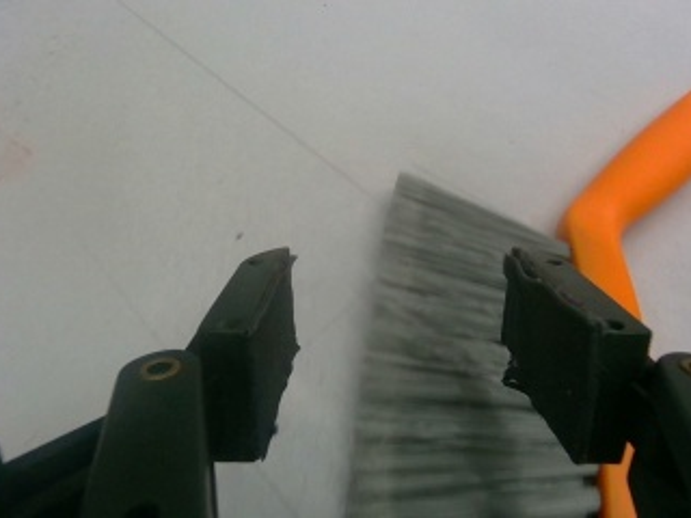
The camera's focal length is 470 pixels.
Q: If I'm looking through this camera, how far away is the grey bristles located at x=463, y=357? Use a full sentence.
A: The distance between the camera and the grey bristles located at x=463, y=357 comes out to 152 mm.
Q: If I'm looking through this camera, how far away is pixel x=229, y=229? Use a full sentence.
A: The distance between the camera and pixel x=229, y=229 comes out to 181 mm.
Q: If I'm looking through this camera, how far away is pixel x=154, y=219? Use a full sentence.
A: The distance between the camera and pixel x=154, y=219 comes out to 186 mm.
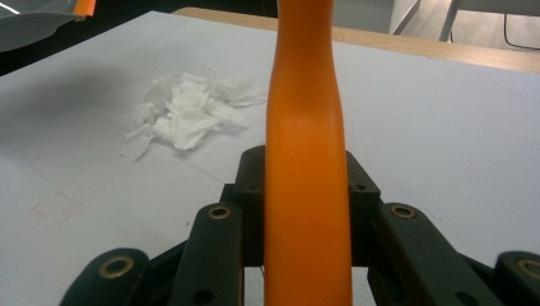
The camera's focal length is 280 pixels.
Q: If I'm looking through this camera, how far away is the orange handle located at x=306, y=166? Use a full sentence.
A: The distance between the camera and the orange handle located at x=306, y=166 comes out to 76 mm.
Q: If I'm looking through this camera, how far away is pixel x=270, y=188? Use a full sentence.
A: The distance between the camera and pixel x=270, y=188 comes out to 76 mm.
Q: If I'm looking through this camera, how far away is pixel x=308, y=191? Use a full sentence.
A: The distance between the camera and pixel x=308, y=191 comes out to 73 mm.
